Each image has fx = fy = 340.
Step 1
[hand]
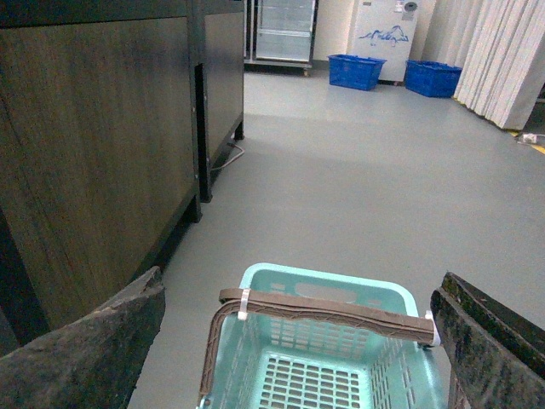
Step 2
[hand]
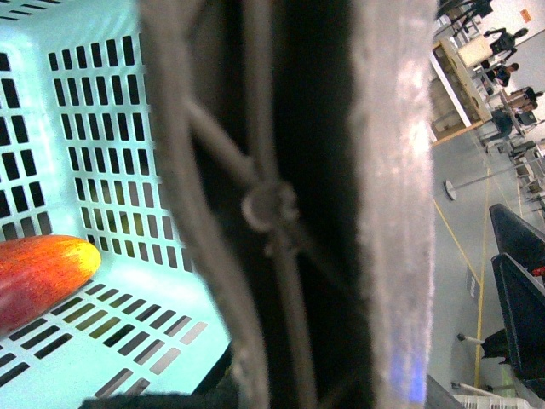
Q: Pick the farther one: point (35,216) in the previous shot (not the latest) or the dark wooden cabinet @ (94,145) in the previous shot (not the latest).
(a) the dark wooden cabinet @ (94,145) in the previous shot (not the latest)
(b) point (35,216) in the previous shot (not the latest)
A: a
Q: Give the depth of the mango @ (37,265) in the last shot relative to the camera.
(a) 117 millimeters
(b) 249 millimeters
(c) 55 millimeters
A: b
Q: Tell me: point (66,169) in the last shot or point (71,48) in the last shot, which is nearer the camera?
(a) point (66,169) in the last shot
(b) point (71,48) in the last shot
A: b
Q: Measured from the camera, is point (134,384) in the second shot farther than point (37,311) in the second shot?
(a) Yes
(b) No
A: b
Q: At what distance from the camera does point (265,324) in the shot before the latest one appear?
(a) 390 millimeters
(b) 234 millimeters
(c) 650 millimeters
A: c
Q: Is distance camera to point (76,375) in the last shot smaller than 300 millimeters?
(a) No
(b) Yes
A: b
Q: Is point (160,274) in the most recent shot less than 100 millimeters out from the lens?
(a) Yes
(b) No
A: b
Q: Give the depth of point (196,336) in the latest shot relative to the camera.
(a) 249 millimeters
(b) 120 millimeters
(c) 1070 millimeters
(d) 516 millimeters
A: a
